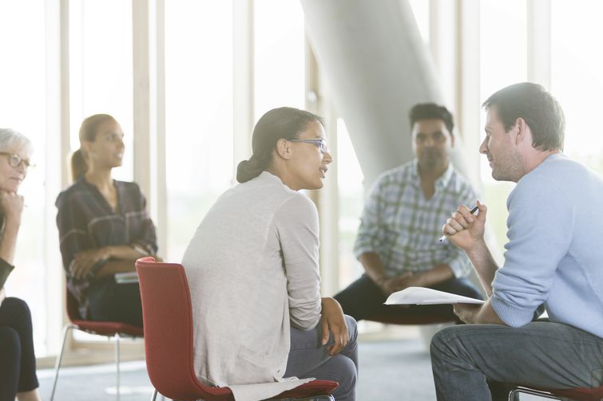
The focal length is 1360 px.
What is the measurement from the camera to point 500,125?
13.2 feet

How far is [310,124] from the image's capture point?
4261 millimetres

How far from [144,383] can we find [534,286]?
4986mm

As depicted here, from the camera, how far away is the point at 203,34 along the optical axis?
10112 mm

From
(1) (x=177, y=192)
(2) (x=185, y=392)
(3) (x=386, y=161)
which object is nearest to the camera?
(2) (x=185, y=392)

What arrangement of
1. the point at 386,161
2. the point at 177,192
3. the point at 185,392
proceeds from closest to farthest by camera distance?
the point at 185,392 → the point at 386,161 → the point at 177,192

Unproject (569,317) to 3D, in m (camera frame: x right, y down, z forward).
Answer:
(0.74, 0.32, 3.75)

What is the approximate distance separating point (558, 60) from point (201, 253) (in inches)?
295

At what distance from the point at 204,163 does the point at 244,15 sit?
1164 mm

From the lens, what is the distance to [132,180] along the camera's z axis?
971 cm

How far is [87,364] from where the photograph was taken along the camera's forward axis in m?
9.41

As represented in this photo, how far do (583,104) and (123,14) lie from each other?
12.2 feet

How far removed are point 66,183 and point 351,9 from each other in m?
2.48

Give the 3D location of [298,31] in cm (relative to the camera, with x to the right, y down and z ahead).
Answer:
(-2, -132, 1062)

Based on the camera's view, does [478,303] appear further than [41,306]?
No

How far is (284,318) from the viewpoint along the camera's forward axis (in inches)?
151

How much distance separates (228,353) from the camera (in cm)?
372

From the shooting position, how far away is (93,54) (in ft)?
31.3

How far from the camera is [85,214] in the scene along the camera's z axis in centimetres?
668

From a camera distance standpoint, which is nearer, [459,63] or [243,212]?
[243,212]

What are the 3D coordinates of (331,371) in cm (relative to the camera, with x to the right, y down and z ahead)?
(9, 52, 413)

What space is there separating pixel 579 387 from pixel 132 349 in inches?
252

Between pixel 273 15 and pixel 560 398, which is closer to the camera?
pixel 560 398
